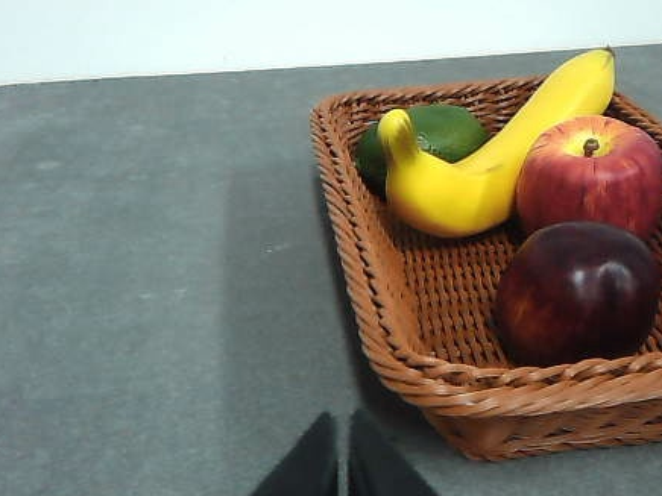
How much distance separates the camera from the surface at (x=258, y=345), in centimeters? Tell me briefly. The distance from the camera to the surface at (x=258, y=345) is 33.2cm.
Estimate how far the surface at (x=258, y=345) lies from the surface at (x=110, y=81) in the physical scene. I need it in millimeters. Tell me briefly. The 3D distance between the surface at (x=110, y=81) and the surface at (x=258, y=345) comes to 456mm.
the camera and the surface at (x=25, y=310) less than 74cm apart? Yes
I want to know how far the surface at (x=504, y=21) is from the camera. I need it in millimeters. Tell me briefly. From the viewpoint of this photo, the surface at (x=504, y=21) is 703mm away.
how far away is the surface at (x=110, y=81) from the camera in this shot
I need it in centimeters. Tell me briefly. Measured from the camera, the surface at (x=110, y=81) is 69.2cm away.
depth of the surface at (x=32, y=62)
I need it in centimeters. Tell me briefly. Measured from the camera, the surface at (x=32, y=62) is 67.7cm away.
